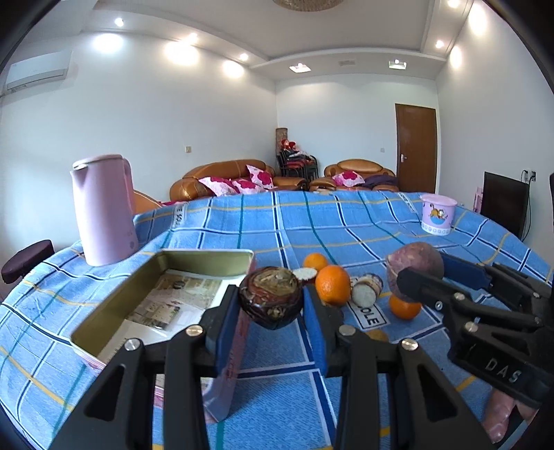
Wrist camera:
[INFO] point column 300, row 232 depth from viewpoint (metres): 0.44
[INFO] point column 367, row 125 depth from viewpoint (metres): 3.50
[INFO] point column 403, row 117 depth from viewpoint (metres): 3.10
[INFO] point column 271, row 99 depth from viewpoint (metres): 3.98
